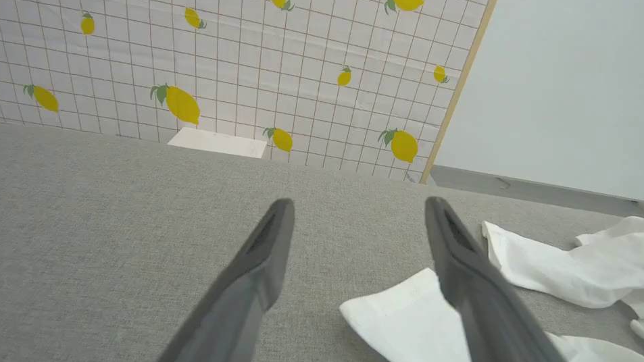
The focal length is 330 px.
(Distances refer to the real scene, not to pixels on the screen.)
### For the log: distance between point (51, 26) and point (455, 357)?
102.0 cm

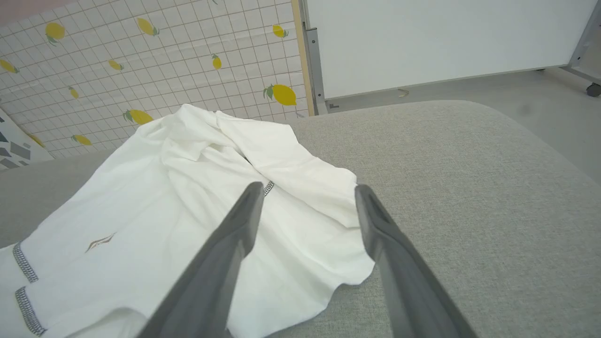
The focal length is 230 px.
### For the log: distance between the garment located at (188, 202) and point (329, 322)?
18.5 cm

